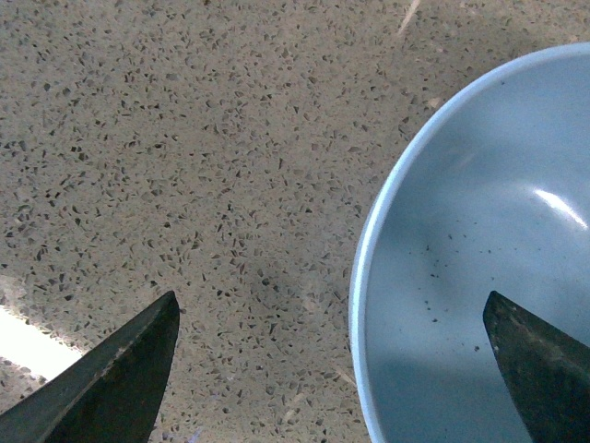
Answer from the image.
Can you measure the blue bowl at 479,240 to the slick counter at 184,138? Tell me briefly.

Around 11.8 centimetres.

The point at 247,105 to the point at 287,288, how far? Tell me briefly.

Looks like 7.0 centimetres.

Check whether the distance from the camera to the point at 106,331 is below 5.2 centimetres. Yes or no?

No

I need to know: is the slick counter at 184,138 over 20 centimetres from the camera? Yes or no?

No

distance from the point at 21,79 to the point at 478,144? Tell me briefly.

Close to 16.2 centimetres.

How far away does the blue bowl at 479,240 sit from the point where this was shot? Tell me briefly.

Depth: 14.1 centimetres.

